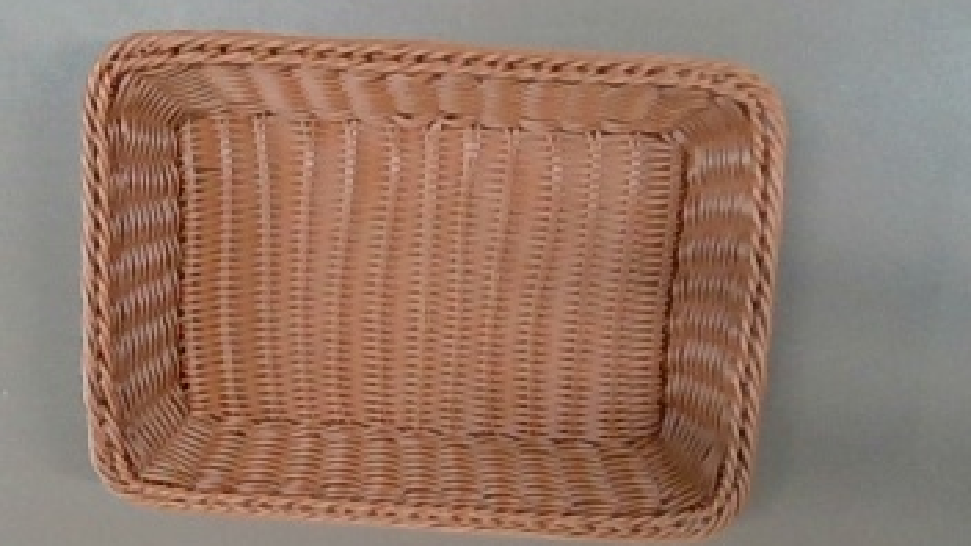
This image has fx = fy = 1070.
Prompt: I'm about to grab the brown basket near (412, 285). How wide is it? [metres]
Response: 0.244 metres

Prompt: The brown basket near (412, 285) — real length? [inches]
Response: 13.5 inches

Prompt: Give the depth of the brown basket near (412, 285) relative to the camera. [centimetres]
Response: 59.7 centimetres

